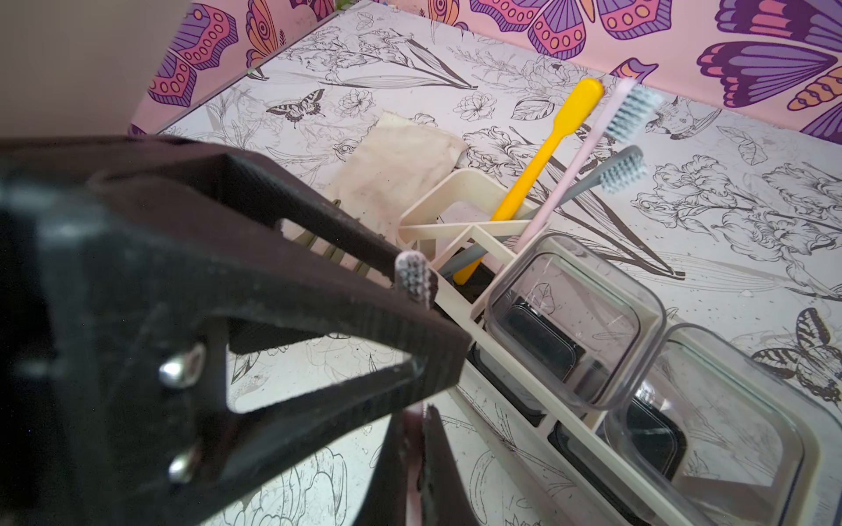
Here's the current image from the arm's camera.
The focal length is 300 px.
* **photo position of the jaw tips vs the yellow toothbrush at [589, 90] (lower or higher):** lower
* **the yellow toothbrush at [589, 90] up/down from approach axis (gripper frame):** up: 9.2 cm
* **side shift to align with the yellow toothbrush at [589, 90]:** right: 8.1 cm
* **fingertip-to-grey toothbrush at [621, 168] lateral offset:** right: 10.5 cm
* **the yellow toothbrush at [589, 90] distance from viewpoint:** 13.9 cm
